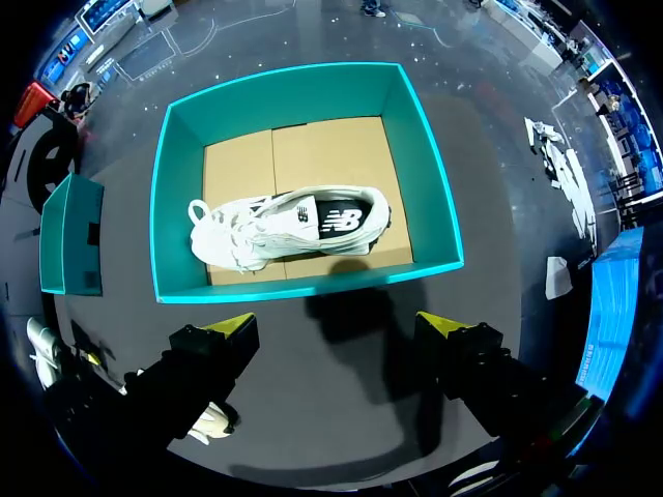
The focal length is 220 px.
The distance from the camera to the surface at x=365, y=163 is thirty-seven centimetres.
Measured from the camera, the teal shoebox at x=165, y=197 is twenty-three centimetres away.
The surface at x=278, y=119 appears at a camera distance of thirty-four centimetres.
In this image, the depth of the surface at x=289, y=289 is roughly twenty-one centimetres.
